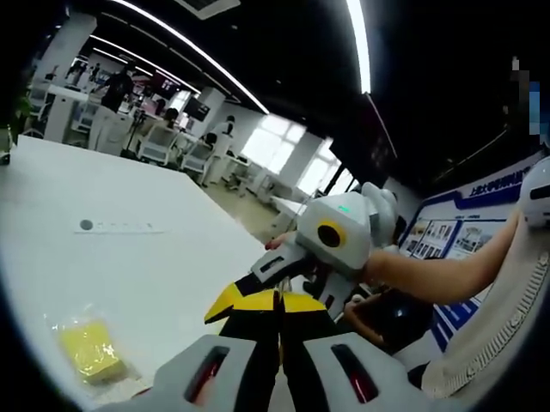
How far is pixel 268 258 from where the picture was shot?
179mm

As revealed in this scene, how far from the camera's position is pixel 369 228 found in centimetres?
13.4

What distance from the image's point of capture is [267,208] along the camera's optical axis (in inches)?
198.74

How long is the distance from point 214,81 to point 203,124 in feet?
5.44

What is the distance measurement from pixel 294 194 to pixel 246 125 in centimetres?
299.8

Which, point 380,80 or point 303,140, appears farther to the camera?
point 303,140

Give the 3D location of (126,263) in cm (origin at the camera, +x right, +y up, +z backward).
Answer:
(-33.5, -12.5, -28.3)

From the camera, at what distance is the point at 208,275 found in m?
0.44

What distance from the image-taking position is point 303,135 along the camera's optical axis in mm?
5125

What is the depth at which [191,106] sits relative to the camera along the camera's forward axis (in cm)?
283.3

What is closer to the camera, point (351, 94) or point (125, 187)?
point (125, 187)

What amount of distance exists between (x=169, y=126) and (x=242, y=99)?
4551mm

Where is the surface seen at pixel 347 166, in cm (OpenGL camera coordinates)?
(31.8, 18.6, -78.4)

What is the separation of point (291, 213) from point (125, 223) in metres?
1.87

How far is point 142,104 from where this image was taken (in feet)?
6.65

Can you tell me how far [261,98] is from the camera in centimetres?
482.3

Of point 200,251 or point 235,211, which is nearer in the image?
point 200,251
